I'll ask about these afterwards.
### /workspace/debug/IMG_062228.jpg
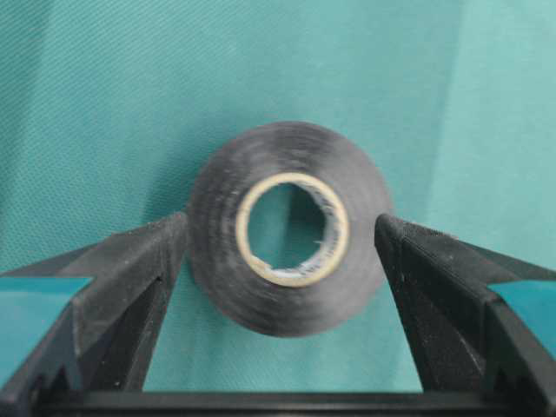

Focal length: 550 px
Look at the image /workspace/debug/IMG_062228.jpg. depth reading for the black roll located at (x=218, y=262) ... 17.9 cm.
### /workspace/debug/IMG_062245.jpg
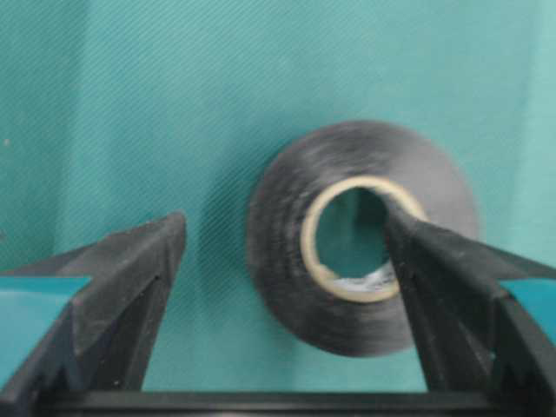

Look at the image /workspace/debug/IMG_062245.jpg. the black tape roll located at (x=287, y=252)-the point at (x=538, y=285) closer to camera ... The point at (x=538, y=285).
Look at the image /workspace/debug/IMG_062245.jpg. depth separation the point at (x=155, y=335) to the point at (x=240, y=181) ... 3.0 cm.
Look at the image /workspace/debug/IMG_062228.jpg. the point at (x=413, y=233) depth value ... 13.7 cm.
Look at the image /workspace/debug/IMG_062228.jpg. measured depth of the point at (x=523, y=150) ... 21.5 cm.
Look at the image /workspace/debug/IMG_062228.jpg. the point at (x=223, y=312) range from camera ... 17.9 cm.
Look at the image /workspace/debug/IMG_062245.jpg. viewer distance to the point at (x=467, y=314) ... 10.4 cm.
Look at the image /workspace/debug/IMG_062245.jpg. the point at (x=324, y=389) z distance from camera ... 18.2 cm.
